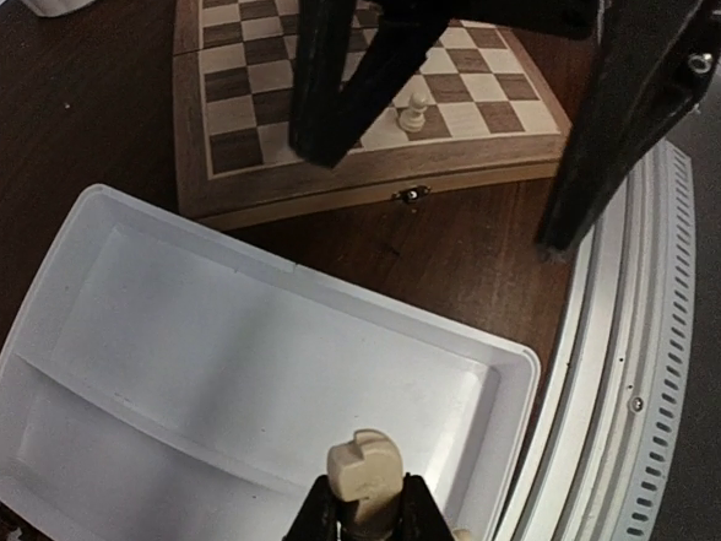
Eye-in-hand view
Between the spot at (484,30) and the board at (245,111), the object deeper in the scene is the spot at (484,30).
Of the spot at (557,344) and the spot at (446,66), the one in front from the camera's view is the spot at (557,344).
Judging by eye, the spot at (133,402) is 197 mm from the camera.
The range from the camera to the spot at (477,384) is 224 mm.
Relative to the camera, the spot at (296,377) sits at a depth of 215 mm.
The z-distance from the camera to the spot at (200,135) is 236 mm.
